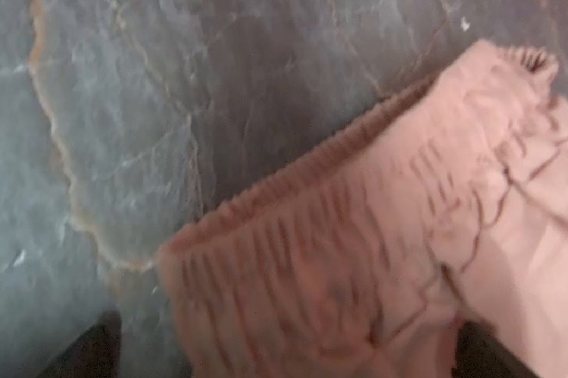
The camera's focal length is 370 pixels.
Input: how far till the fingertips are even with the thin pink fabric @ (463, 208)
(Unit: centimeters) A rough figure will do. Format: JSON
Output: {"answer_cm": 2}
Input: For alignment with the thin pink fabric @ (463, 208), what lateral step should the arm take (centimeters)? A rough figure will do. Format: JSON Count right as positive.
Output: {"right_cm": 5}
